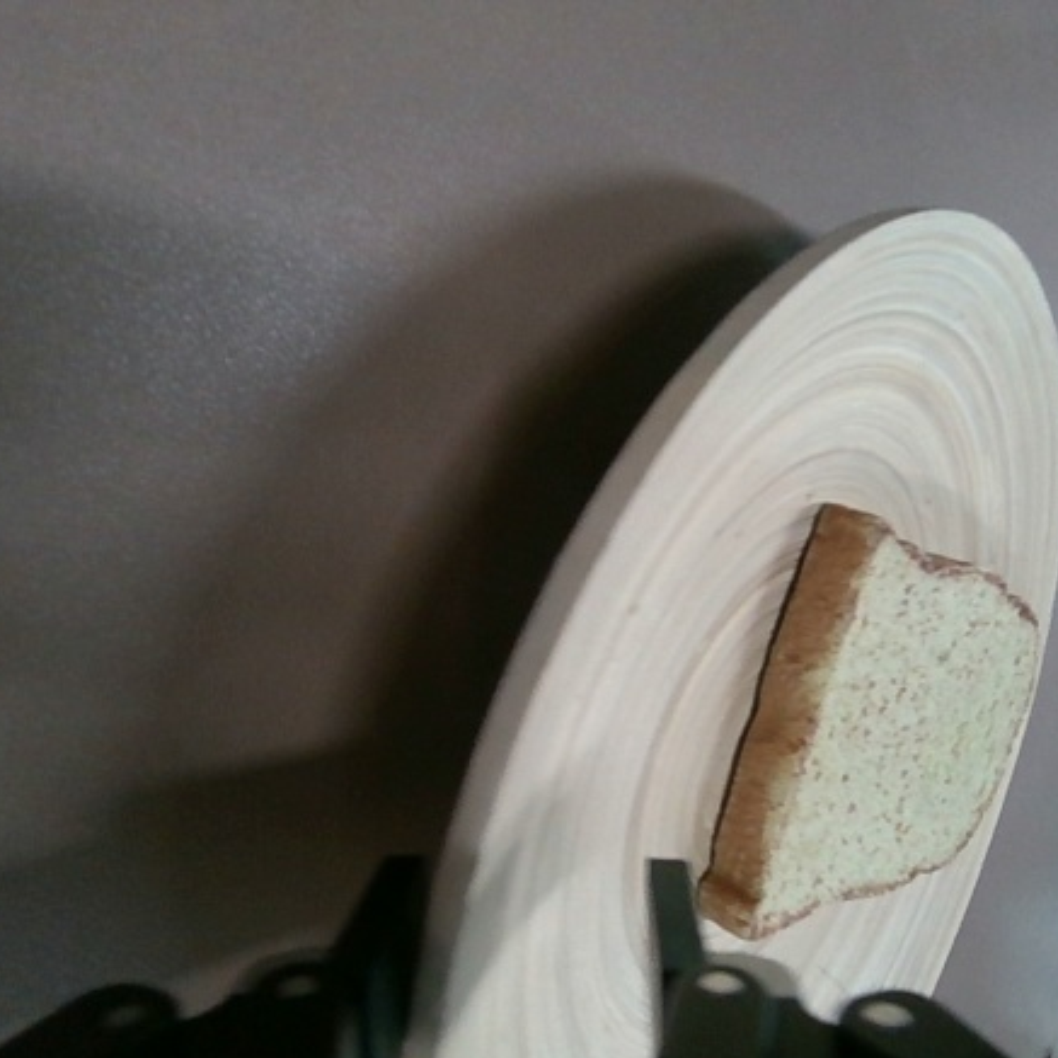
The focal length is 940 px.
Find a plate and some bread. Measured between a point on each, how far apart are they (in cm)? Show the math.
Plate: pixel (877, 366), depth ≈ 22.3 cm
Bread: pixel (889, 727), depth ≈ 27.8 cm
Gap across the image ≈ 9.6 cm
Depth gap = 27.8 - 22.3 = 5.5 cm
Distance = sqrt(gap across the image^2 + depth gap^2) = sqrt(9.6^2 + 5.5^2) = 11.1 cm
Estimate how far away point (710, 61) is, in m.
0.202
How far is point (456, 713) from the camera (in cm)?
19.2
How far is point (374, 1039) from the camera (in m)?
0.131
